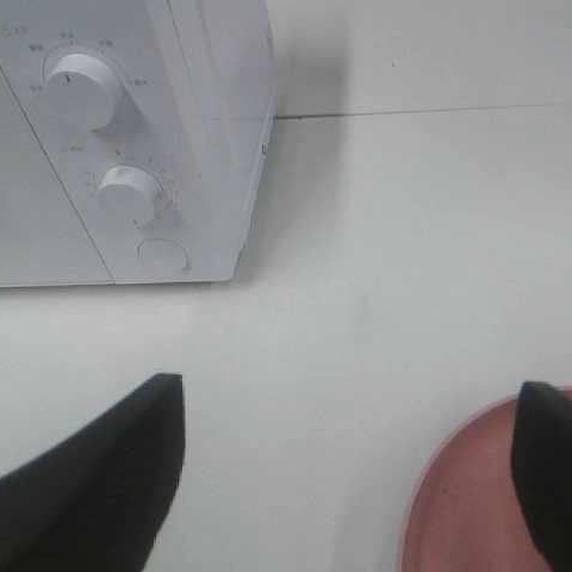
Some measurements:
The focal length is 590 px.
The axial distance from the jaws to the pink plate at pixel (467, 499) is 15 centimetres.
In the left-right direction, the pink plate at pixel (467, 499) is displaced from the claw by 6 centimetres right.
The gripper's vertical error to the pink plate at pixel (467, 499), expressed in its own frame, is 16 centimetres down.
